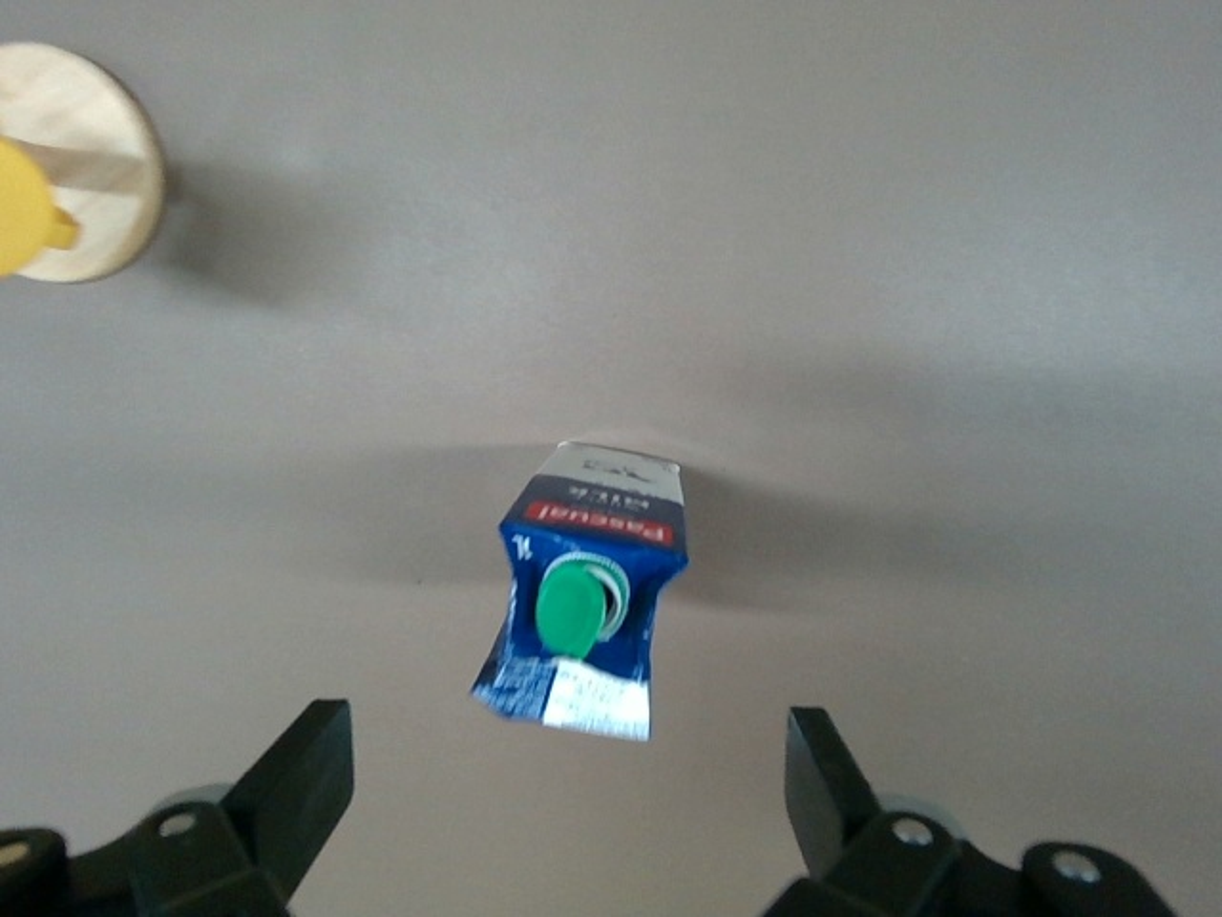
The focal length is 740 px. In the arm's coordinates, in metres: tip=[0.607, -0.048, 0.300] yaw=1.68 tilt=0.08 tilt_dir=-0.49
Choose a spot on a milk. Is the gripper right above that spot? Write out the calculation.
Milk: pixel (583, 591)
Spot straight below the gripper: (599, 606)
Offset right in the image: about -0.005 m
Offset up in the image: about 0.006 m
Image right, in the arm's axes = (cos(yaw), sin(yaw)) = (cos(1.68), sin(1.68)) = (-0.109, 0.994)
Image up, in the arm's axes = (-sin(yaw), cos(yaw)) = (-0.994, -0.109)
Move = offset right * image right + offset up * image up = -0.005 * (-0.109, 0.994) + 0.006 * (-0.994, -0.109) = (-0.005, -0.006) m
Goal = tip + move = (0.607, -0.048) + (-0.005, -0.006) = (0.602, -0.054) m
Length of the move = sqrt((-0.005)^2 + (-0.006)^2) = 0.008 m
Lined up (within 0.02 m)? 0.008 < 0.02, so yes
